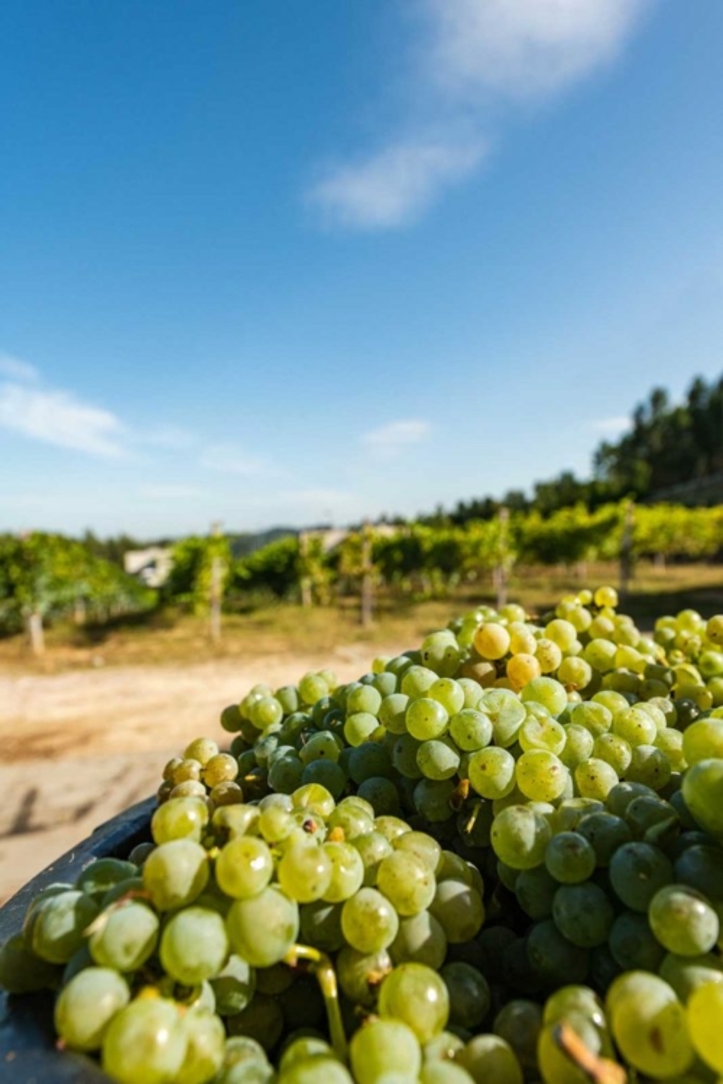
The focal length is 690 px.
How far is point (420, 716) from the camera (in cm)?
15.1
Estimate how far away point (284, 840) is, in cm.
13.8
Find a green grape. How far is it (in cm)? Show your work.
Pixel: (88, 1006)
Edge pixels: (67, 1044), (112, 970)
Size in the image = sqrt((112 - 67)^2 + (1044 - 970)^2) = 87 px
Physical size: about 1.6 cm
Depth = focal length * physical size / size in the image = 690 * 1.6 / 87 = 12.7 cm
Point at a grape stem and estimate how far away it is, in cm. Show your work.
Pixel: (326, 990)
Edge pixels: (305, 945), (346, 1058)
Size in the image = sqrt((346 - 305)^2 + (1058 - 945)^2) = 120 px
Physical size: about 2.3 cm
Depth = focal length * physical size / size in the image = 690 * 2.3 / 120 = 13.2 cm
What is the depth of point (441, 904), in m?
0.140
